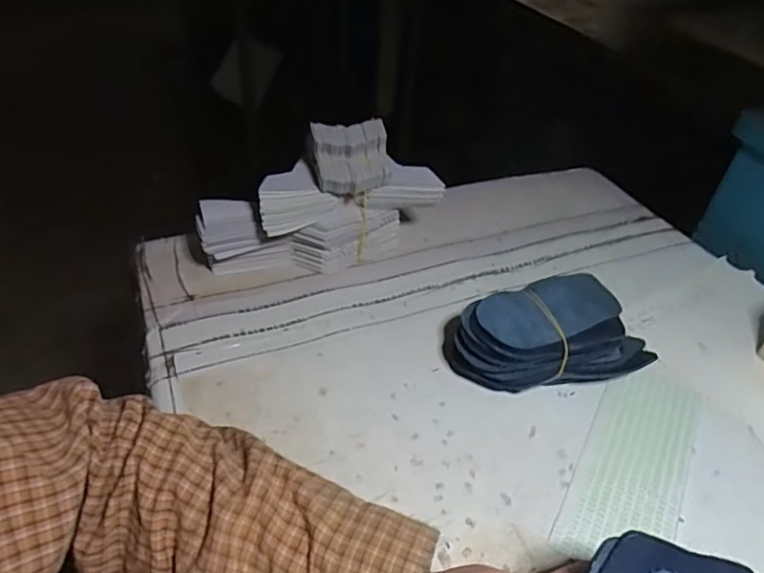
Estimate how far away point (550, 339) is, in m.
0.451
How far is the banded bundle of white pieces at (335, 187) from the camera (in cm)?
53.7
